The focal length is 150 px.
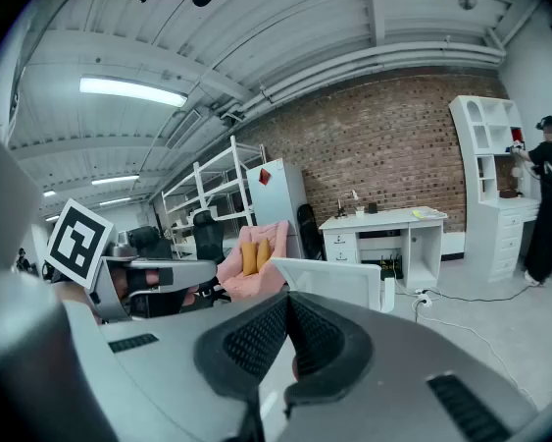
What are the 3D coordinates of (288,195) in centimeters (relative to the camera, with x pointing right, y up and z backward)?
(13.4, 26.7, -154.8)

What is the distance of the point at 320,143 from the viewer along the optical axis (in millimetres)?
1798

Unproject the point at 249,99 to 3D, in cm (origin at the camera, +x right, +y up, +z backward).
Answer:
(-44.5, 184.1, -187.8)

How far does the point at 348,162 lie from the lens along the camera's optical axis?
5.445 ft

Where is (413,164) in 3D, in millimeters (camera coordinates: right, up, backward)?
(1580, 664, -1230)

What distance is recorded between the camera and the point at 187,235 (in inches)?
131.24

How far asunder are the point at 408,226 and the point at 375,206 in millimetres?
530

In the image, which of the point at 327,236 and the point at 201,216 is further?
the point at 201,216

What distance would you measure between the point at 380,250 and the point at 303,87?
2.344 meters

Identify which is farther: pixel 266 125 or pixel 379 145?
pixel 266 125

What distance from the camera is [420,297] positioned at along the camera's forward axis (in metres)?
0.891

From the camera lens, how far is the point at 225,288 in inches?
51.06

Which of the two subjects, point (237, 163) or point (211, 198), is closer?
point (237, 163)

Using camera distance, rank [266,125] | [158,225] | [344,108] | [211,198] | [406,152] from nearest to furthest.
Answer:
1. [406,152]
2. [344,108]
3. [266,125]
4. [211,198]
5. [158,225]

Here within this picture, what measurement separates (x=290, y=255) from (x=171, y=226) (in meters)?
3.489

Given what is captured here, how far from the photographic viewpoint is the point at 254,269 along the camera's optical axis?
1.486 metres

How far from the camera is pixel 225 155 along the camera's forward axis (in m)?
1.901

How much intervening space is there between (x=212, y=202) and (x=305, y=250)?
2.368m

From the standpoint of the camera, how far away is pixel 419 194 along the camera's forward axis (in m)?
1.265

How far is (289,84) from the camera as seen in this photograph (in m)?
1.507

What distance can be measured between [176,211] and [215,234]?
250.9 cm

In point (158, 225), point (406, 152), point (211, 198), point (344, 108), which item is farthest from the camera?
point (158, 225)

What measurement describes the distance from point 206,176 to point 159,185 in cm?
374.7
